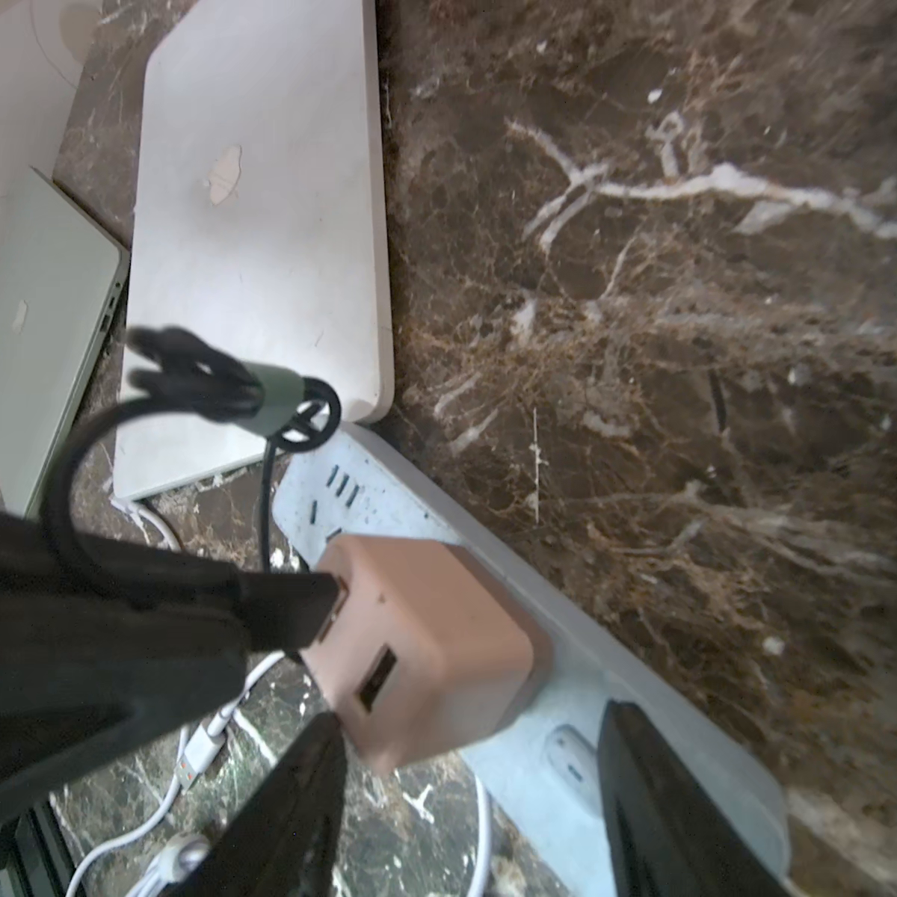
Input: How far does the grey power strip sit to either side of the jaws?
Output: left 4.2 centimeters
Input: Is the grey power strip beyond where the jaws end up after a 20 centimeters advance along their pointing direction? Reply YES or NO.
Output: NO
